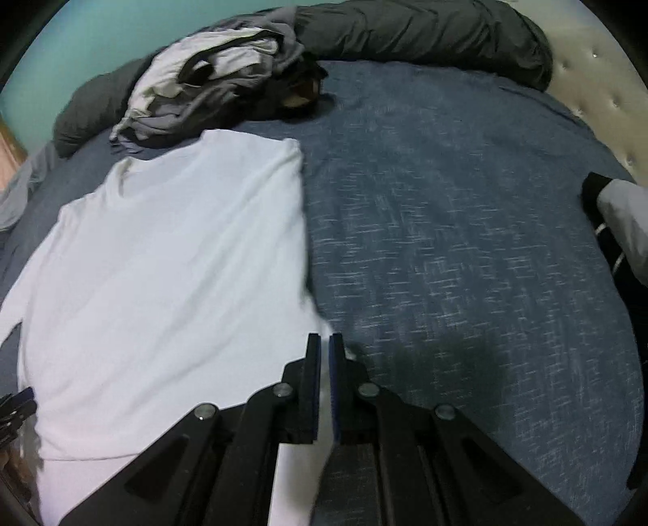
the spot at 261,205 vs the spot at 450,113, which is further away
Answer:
the spot at 450,113
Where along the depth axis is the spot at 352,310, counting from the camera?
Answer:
14.9 cm
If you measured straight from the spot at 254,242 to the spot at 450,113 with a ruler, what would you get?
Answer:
32.3 cm
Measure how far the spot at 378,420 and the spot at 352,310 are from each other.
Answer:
8.8 cm
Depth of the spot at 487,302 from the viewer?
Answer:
13.9 cm
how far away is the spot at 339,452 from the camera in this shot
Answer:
10.9 cm
